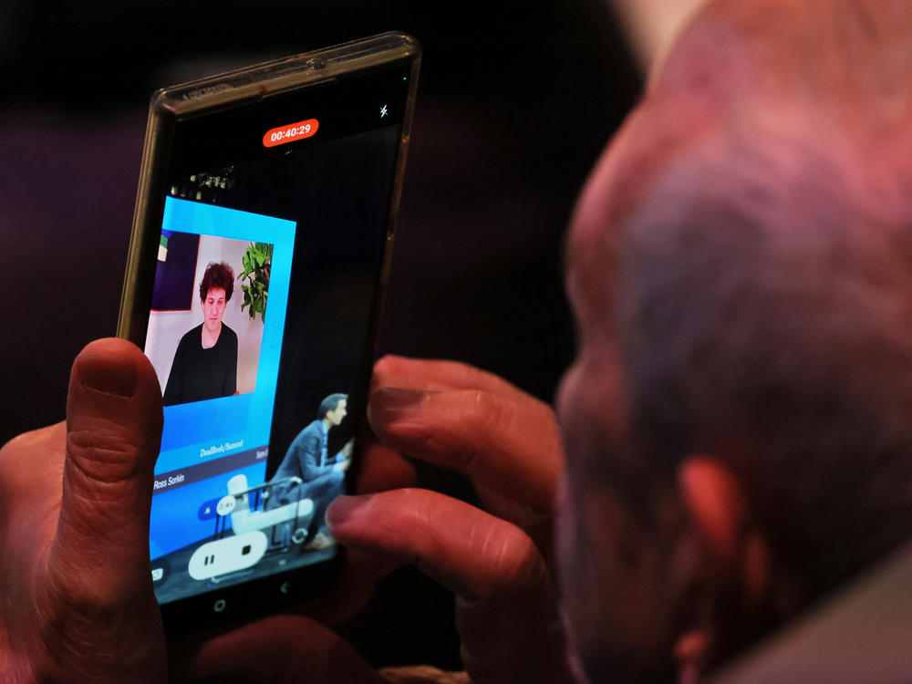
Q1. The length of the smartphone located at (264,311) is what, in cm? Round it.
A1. approximately 16 cm

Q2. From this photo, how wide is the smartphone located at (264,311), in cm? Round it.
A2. approximately 7 cm

